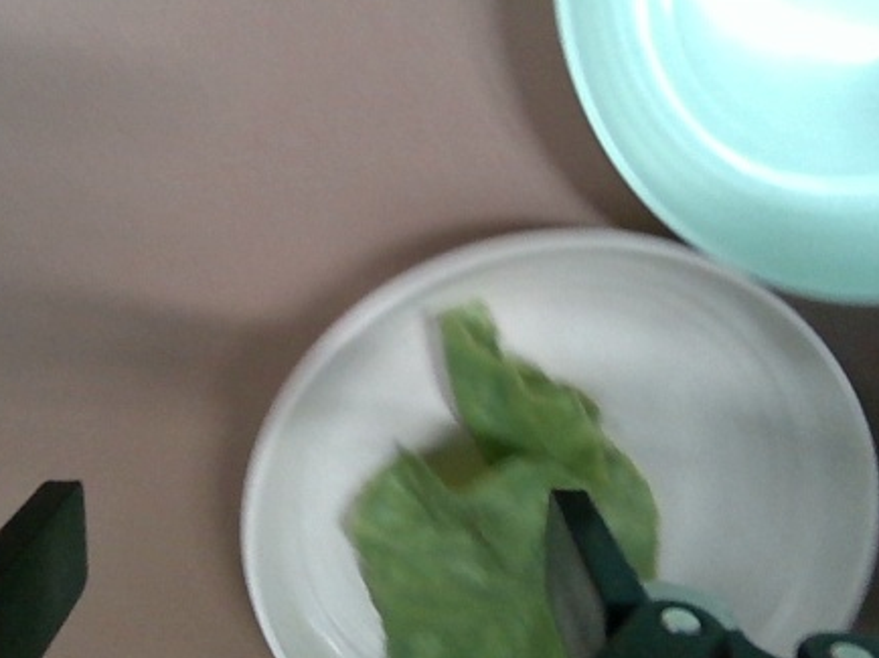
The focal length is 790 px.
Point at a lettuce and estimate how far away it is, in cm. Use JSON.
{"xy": [495, 527], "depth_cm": 24.6}
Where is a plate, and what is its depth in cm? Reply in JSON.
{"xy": [724, 405], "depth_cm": 25.2}
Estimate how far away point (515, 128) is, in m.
0.241
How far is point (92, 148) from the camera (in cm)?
24.0
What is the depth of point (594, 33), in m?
0.217
